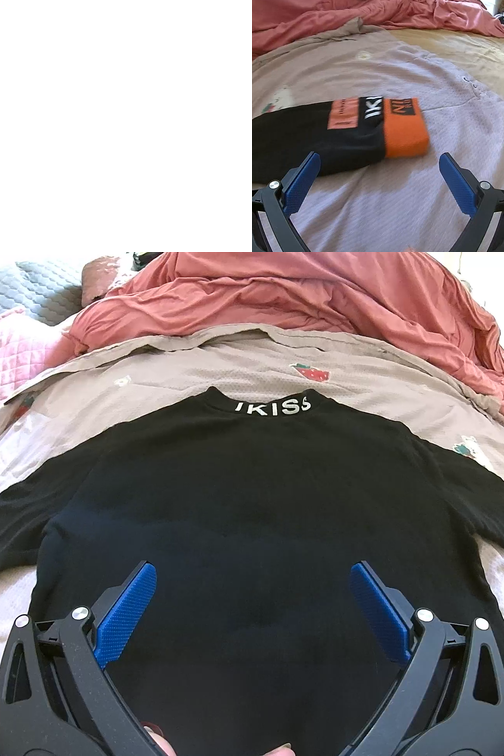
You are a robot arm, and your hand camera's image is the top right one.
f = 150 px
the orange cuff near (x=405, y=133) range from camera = 16 centimetres
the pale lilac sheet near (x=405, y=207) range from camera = 12 centimetres
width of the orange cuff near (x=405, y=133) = 5 centimetres
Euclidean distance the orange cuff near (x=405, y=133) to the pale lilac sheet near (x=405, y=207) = 8 centimetres
